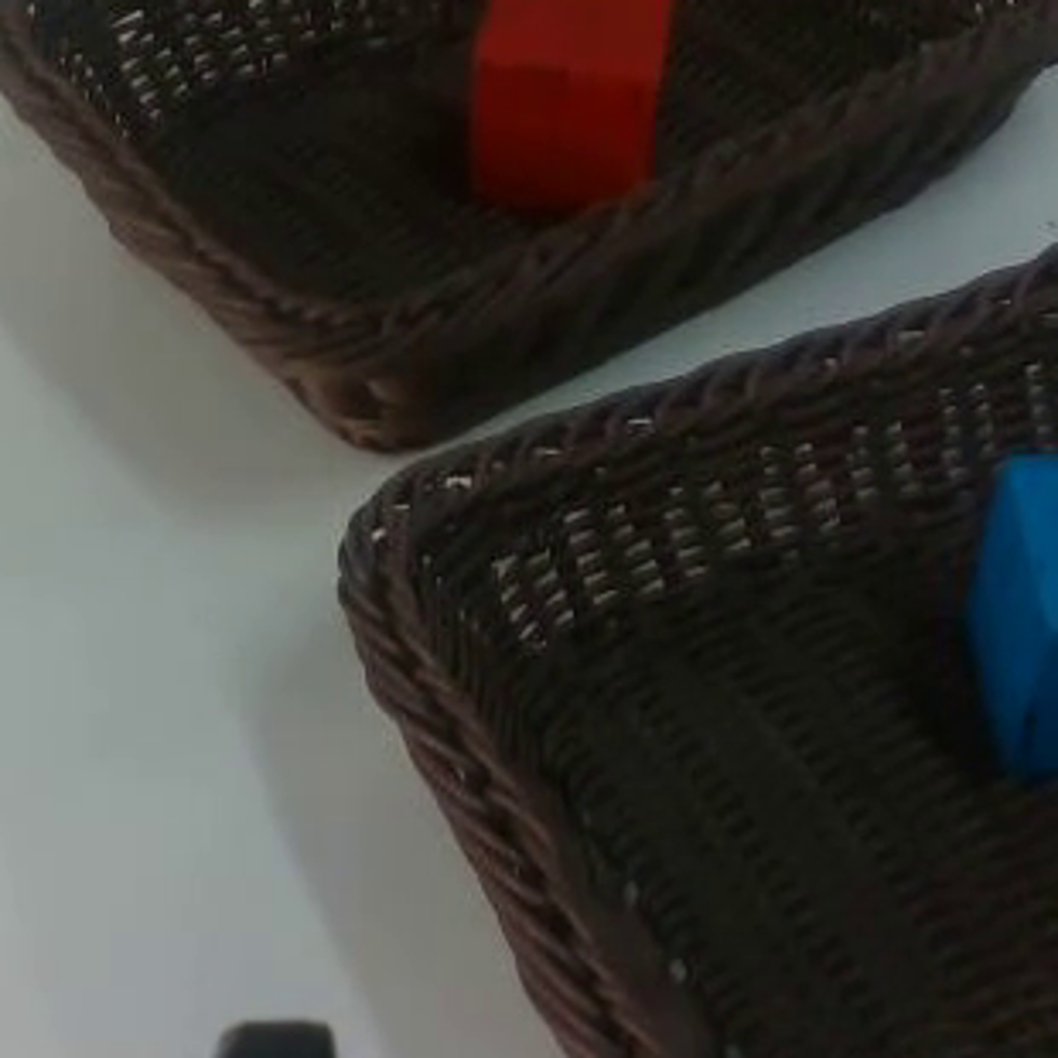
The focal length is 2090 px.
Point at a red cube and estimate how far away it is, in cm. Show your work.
Location: (575, 29)
Endpoints: (476, 68), (658, 94)
Apparent size = sqrt((658 - 476)**2 + (94 - 68)**2) = 184 px
Real size ~ 4.8 cm
Distance from the camera = focal length * real size / apparent size = 2090 * 4.8 / 184 = 54.5 cm
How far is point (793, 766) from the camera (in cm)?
46.5
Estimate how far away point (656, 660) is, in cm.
48.4
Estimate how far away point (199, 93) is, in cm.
60.9
